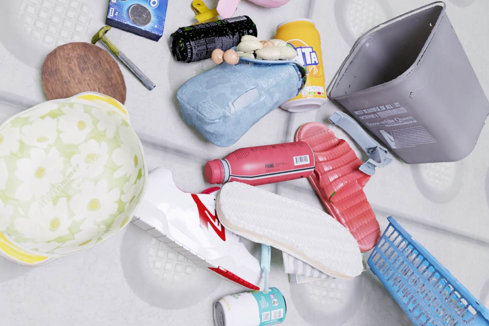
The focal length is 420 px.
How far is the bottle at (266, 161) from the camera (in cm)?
65.4
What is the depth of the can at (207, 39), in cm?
64.9
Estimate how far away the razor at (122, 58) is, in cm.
59.4
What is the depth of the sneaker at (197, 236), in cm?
59.4
